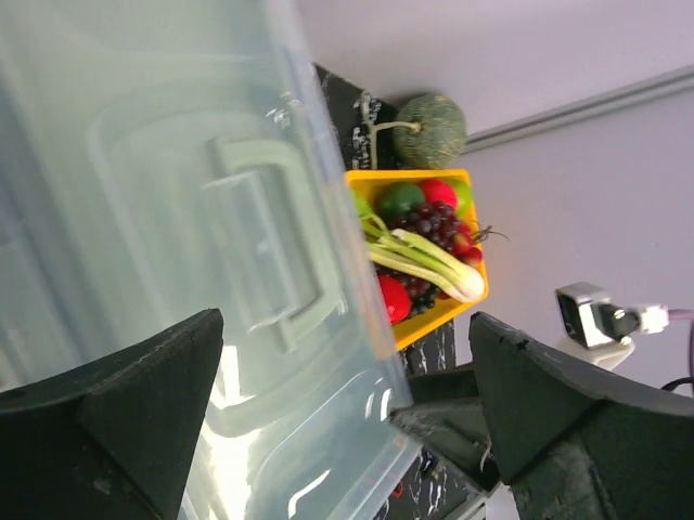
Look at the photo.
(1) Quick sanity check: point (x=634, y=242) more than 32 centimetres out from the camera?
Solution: Yes
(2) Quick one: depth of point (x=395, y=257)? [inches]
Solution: About 22.7 inches
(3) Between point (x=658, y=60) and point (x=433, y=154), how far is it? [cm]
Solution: About 36.5 centimetres
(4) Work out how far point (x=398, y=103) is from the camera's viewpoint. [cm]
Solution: About 73.0 centimetres
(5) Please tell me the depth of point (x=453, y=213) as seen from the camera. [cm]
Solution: About 67.9 centimetres
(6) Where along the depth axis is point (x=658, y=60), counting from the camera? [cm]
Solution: About 63.4 centimetres
